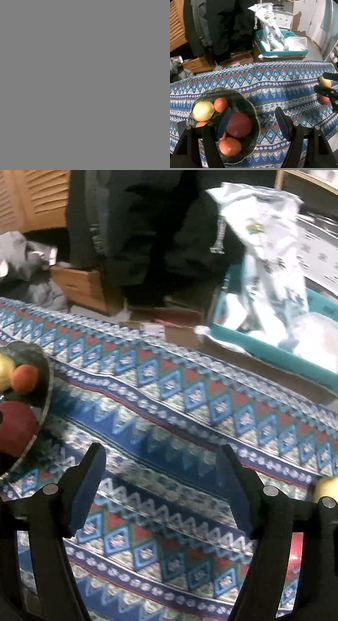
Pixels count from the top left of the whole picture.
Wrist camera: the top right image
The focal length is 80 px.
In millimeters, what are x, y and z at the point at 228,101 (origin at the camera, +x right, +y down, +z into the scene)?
(-84, 55, 245)

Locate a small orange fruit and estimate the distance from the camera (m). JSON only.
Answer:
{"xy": [220, 104], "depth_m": 0.218}

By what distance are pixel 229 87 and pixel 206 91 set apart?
3.42 inches

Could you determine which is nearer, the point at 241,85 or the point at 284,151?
the point at 284,151

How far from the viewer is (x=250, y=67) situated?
1.009 feet

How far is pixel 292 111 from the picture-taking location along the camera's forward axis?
0.24 metres

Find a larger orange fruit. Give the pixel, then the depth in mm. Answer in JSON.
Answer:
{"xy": [230, 146], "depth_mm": 146}

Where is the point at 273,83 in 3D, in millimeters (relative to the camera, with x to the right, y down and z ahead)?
(69, -4, 277)

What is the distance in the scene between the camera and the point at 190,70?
64.3 centimetres

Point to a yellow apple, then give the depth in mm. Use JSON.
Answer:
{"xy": [203, 111], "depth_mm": 187}

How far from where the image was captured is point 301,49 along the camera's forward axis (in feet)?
1.46

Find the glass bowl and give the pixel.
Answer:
(253, 109)

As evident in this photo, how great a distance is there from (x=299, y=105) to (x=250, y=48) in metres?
0.61

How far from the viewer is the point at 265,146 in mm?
177

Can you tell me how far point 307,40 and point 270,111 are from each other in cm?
177.0

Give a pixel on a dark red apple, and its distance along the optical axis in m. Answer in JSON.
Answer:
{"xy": [238, 124], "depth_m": 0.169}

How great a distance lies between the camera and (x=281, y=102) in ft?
0.81

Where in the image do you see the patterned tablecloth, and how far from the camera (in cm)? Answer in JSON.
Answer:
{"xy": [279, 82], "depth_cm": 28.3}

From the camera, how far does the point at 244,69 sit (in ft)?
1.00

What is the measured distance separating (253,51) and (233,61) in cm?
20.1

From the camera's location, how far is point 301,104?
0.838 feet

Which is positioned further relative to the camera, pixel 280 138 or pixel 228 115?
pixel 280 138

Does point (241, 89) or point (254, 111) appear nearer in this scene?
point (254, 111)
